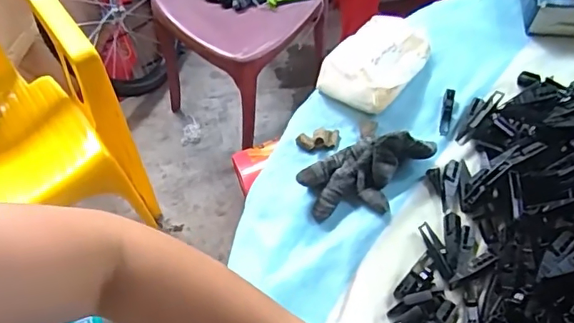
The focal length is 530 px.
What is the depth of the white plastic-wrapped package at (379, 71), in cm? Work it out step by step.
Edge pixels: (407, 20), (335, 100)
True span ≈ 14.0 cm
Apparent span = √((407 - 335)² + (100 - 20)²) = 108 px
Depth = focal length · true span / apparent span = 530 · 14.0 / 108 = 68.7 cm
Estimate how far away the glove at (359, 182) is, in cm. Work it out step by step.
Edge pixels: (311, 211), (436, 146)
True span ≈ 16.3 cm
Apparent span = √((436 - 311)² + (211 - 146)²) = 141 px
Depth = focal length · true span / apparent span = 530 · 16.3 / 141 = 61.3 cm
